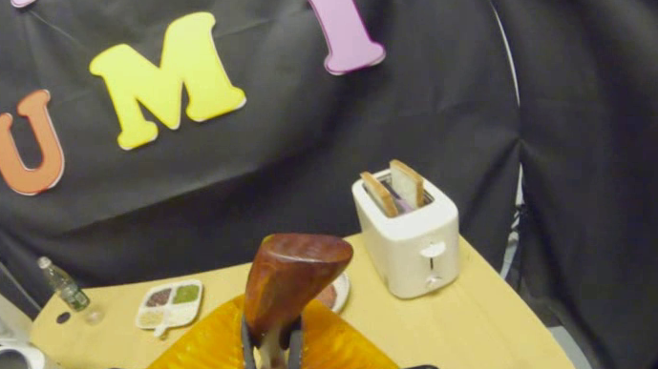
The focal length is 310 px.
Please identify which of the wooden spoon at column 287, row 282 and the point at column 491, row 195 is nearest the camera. wooden spoon at column 287, row 282
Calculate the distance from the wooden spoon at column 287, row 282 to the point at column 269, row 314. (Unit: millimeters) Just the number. 20
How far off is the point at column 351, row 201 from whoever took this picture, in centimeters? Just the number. 81.9
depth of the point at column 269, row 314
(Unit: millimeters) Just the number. 98
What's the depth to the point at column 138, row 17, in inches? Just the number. 21.4
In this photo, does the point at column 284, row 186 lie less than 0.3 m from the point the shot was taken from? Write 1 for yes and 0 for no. 0
